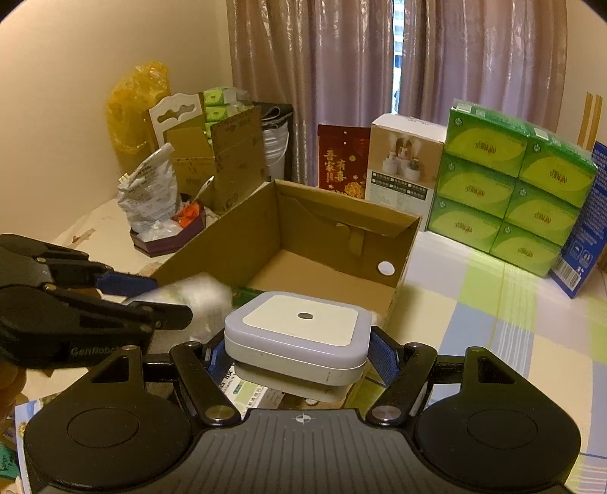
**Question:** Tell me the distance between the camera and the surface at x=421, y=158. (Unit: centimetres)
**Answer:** 41.3 cm

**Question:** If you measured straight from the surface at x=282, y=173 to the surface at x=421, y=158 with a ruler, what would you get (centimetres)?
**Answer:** 124.5 cm

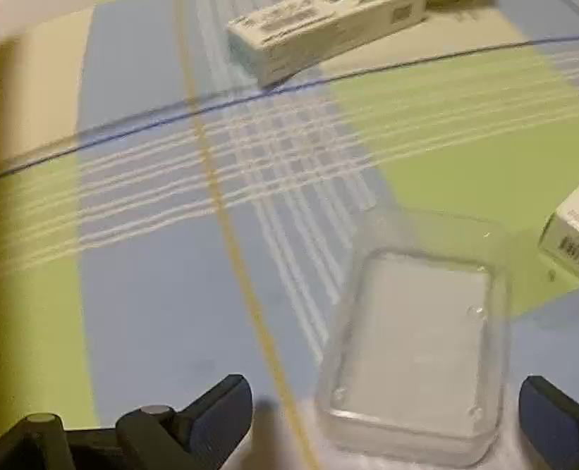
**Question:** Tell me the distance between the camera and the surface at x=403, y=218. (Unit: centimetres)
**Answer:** 22.4 cm

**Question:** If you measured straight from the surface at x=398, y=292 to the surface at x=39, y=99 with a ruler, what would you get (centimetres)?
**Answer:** 25.1 cm

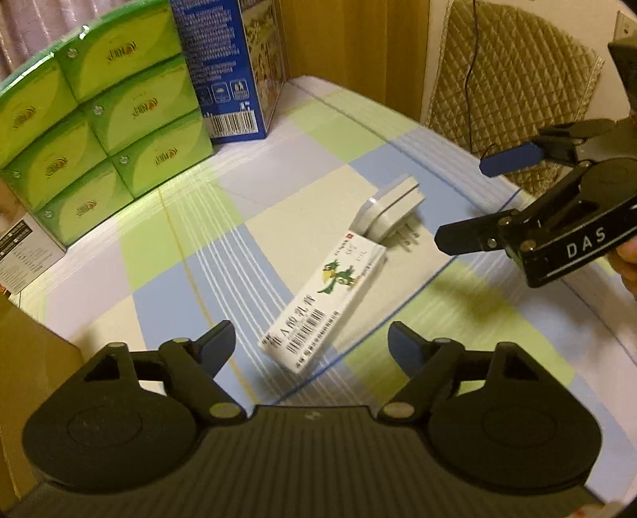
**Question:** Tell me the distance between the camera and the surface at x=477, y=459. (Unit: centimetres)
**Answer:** 4.0 cm

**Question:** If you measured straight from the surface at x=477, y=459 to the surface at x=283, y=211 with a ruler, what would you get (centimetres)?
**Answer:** 29.2 cm

